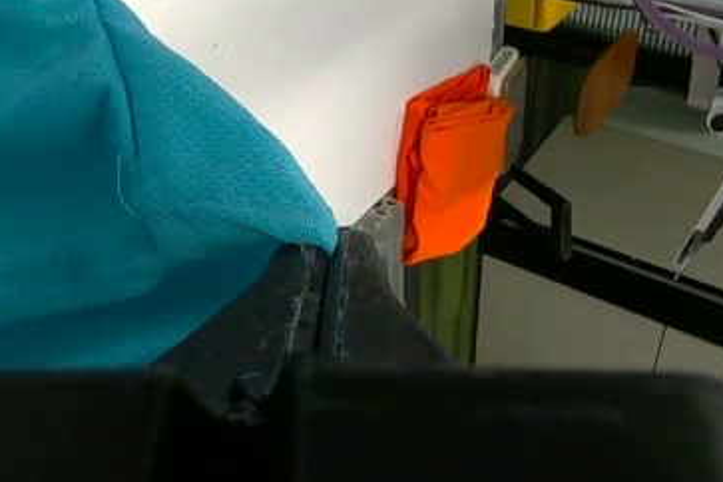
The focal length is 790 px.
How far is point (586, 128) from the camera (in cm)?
255.4
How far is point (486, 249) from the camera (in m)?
3.921
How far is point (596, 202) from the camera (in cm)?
372.0
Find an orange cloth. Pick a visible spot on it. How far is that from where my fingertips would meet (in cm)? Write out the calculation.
Where the fingertips would meet: at (332, 234), depth ≈ 14.9 cm
Orange cloth: at (455, 128), depth ≈ 93.9 cm
Forward = object depth - fingertip depth = 93.9 - 14.9 = 79.0 cm
Right of the fingertips ≈ 11.4 cm
Down from the fingertips ≈ -3.9 cm
Distance = sqrt(forward^2 + right^2 + down^2) = sqrt(79.0^2 + 11.4^2 + (-3.9)^2) = 79.9 cm
